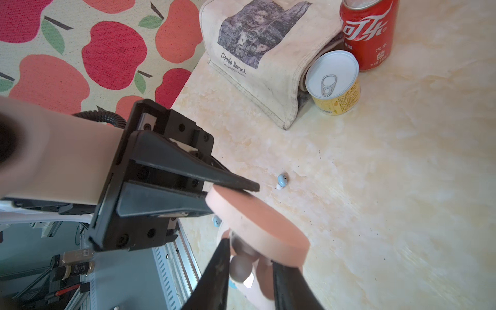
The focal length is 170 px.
Query: Forward distance along the gripper's pointing direction, fingertips to the yellow can located at (x=331, y=81) in m? Just the number.
Result: 0.216
Query: what sideways move puts the gripper in line with the yellow can located at (x=331, y=81) in m?
Result: 0.122 right
